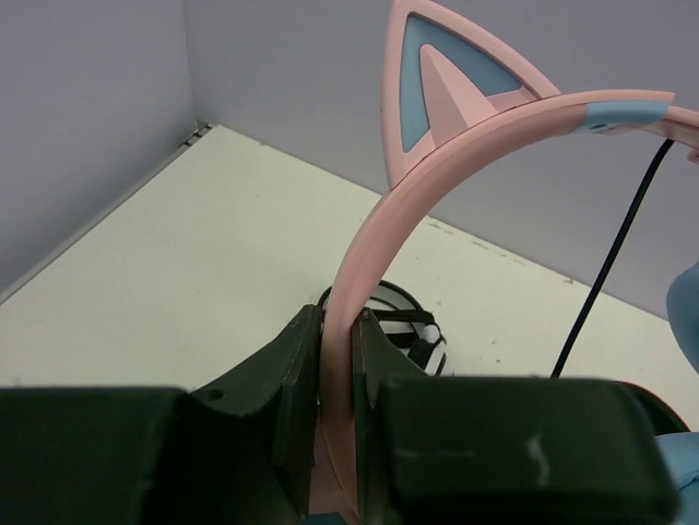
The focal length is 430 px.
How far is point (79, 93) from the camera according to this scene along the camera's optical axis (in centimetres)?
51.0

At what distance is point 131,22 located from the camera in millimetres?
537

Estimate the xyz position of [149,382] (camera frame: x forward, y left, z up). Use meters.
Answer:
(0.457, 0.220, -0.123)

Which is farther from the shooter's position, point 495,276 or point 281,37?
point 495,276

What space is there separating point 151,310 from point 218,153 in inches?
11.93

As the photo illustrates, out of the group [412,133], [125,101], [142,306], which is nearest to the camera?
[412,133]

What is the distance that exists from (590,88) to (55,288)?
66.9 cm

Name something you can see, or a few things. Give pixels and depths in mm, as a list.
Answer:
- pink headband [371,241]: 119 mm

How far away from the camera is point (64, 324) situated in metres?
0.477

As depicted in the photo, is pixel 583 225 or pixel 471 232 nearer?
pixel 583 225

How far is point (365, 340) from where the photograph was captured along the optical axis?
4.19 inches

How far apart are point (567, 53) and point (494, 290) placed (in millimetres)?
319

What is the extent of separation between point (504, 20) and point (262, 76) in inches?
13.80

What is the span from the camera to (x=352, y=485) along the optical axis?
12.8 cm

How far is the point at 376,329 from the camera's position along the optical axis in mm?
116

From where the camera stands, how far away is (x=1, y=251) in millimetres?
498

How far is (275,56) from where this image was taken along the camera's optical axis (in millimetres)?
612

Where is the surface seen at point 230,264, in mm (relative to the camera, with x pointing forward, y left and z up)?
(570, 162, 5)
